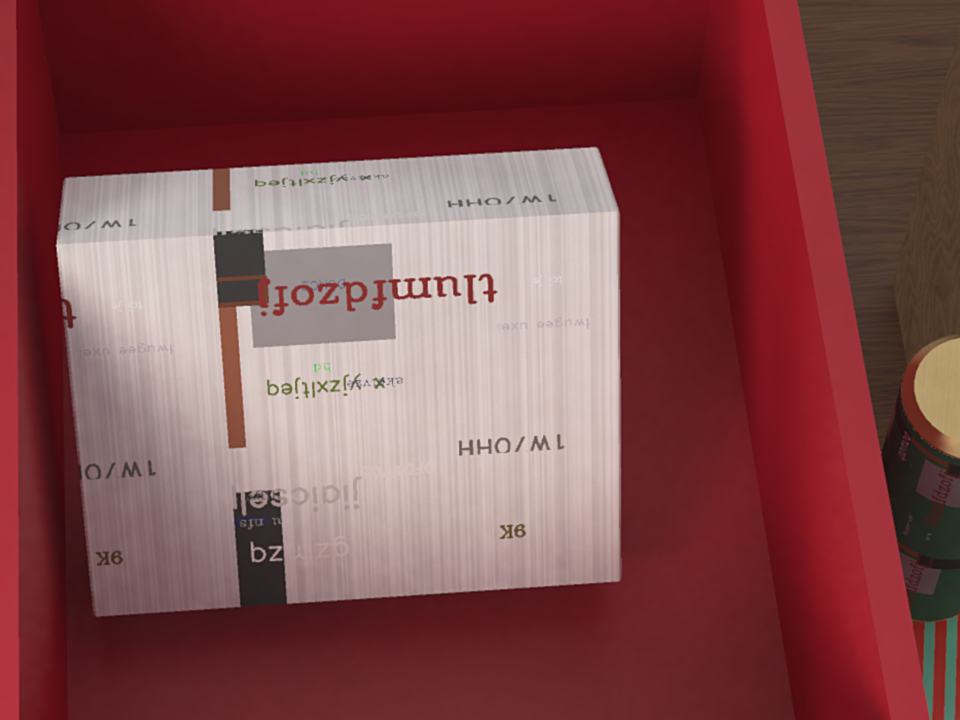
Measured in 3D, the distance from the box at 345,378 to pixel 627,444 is 0.161 m.
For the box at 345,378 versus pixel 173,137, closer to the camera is the box at 345,378.
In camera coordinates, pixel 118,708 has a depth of 1.095 m.
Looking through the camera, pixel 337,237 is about 1.020 m away.
